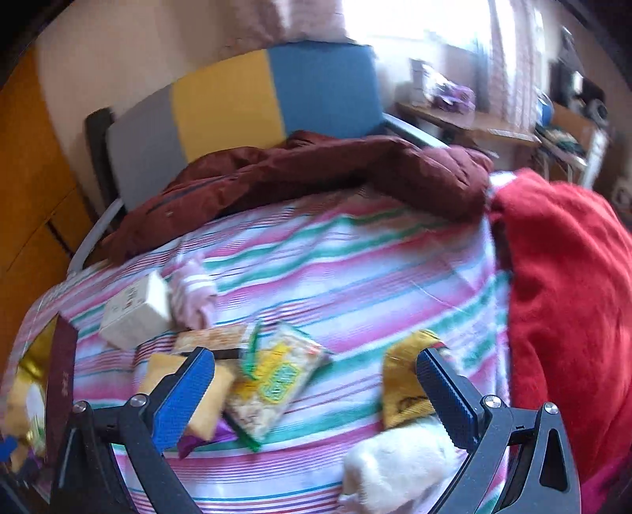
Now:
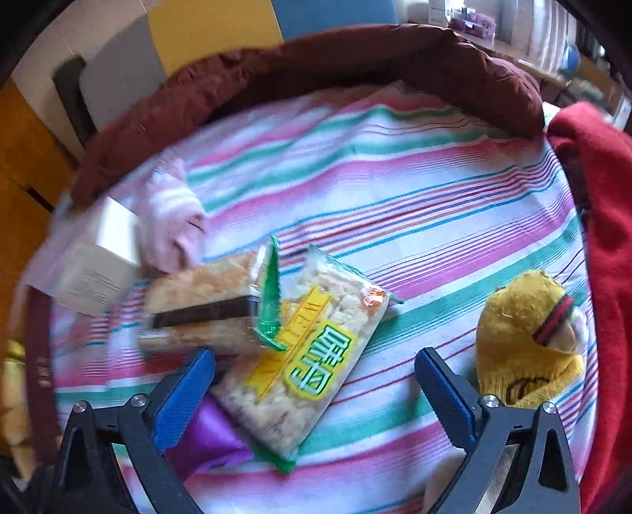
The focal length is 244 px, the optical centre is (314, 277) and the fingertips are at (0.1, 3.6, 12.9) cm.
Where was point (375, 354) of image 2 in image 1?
[316, 384]
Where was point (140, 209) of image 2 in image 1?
[173, 283]
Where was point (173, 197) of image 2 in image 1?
[198, 280]
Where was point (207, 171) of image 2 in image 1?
[218, 260]
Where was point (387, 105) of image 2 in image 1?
[348, 213]
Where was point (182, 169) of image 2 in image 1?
[202, 258]
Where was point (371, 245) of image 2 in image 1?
[321, 320]
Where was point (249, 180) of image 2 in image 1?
[246, 272]
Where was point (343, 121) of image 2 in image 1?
[314, 229]
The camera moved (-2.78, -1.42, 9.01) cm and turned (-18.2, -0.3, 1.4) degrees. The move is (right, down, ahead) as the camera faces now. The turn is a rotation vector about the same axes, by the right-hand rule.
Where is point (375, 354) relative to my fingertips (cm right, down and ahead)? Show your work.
In image 1: (316, 384)
Lens distortion: small
Without the rotation = (316, 384) rotated by (18.2, 0.3, -1.4) degrees = (319, 300)
Parallax in x = 319 − 375 = -56 px
Pixels from centre = 319 − 314 = 5 px
Depth = (focal length × move right − pixels from centre × move ahead) ÷ parallax = (244 × (-2.78) − 5 × 9.01) ÷ (-56) = (-678.32 − 45.05) ÷ (-56) = -723.37 ÷ (-56) = 12.9 cm
Right of the camera ≈ 3.4 cm
Down from the camera ≈ 4.3 cm
Offset = (right, down, depth) − fingertips = (3.4, 4.3, 12.9) − (0.1, 3.6, 12.9) = (3.3, 0.7, 0.0) cm
Between the fingers? maybe
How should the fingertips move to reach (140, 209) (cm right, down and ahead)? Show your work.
In image 1: (173, 283)
Lens distortion: too large to triangulate
Depth by eye ≈ 14.3 cm
Right of the camera ≈ -13.1 cm
Down from the camera ≈ -5.1 cm
Offset = (right, down, depth) − fingertips = (-13.1, -5.1, 14.3) − (0.1, 3.6, 12.9) = (-13.2, -8.7, 1.4) cm
Between the fingers? no
